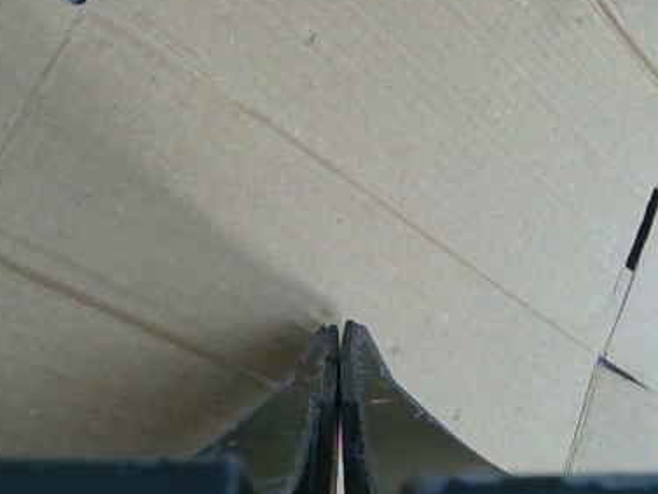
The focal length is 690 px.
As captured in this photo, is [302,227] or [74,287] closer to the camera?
[74,287]

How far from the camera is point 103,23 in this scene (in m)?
0.12

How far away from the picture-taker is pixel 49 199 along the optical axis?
0.12 m

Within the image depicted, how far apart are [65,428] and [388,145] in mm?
92

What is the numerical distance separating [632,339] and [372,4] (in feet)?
0.46

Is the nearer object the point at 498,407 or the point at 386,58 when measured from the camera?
the point at 386,58

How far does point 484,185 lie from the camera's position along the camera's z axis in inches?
7.13

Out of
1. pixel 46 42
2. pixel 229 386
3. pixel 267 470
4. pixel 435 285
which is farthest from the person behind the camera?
pixel 435 285

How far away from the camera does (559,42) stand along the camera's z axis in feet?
0.64

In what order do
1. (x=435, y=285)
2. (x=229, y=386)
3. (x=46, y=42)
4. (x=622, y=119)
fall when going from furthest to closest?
1. (x=622, y=119)
2. (x=435, y=285)
3. (x=229, y=386)
4. (x=46, y=42)

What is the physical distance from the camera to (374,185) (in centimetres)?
16.0

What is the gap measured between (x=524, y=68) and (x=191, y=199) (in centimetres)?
10.4

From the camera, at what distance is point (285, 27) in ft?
0.48

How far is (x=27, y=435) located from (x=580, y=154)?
6.46 inches

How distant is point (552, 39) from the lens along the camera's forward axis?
7.57 inches

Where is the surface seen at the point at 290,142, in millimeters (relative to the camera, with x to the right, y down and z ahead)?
(-8, -22, 147)

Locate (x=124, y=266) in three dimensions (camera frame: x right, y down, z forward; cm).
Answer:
(-3.8, 0.4, 12.7)

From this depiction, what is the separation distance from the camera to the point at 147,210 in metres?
0.13

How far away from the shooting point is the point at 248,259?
0.14 meters

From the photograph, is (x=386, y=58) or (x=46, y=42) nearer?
(x=46, y=42)

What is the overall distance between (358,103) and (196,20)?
4.1 cm

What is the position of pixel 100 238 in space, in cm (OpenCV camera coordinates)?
(-4.1, -0.2, 12.5)

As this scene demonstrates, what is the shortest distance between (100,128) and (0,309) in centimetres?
3.6
